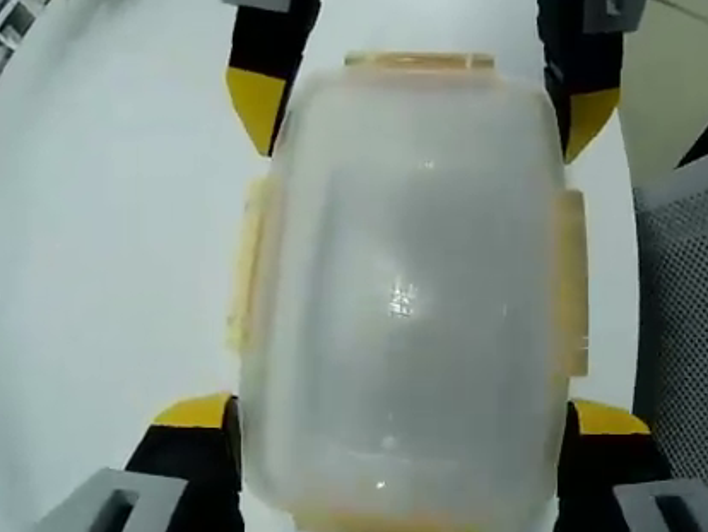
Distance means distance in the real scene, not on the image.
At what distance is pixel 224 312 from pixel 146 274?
0.236 ft

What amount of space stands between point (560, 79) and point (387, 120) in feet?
0.291

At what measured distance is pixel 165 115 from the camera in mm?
246

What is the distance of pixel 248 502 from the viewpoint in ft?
0.573

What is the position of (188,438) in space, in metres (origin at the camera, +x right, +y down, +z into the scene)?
(-0.044, 0.045, 0.080)

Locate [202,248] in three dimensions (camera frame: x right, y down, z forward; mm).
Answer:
(-94, -9, 211)

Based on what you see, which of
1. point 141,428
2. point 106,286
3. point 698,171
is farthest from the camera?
point 106,286

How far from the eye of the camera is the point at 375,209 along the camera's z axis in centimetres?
16.9

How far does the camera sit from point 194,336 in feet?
0.659

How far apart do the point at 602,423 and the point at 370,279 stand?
0.386 feet

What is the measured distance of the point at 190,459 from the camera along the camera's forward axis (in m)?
0.074

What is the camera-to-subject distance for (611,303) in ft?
0.517

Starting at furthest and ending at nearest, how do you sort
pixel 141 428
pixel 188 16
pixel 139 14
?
pixel 139 14
pixel 188 16
pixel 141 428

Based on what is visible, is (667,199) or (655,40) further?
(655,40)

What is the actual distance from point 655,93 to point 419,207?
57.69 inches

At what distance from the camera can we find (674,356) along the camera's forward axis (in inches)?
5.94

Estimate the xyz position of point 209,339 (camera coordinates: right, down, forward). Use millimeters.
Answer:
(-85, 44, 198)

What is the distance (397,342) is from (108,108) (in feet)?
1.114

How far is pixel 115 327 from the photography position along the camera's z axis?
0.709 feet

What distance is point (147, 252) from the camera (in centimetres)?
22.1

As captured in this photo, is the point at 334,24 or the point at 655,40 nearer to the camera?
the point at 334,24

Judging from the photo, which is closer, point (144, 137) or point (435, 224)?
point (435, 224)

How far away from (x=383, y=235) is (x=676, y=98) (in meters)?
1.553
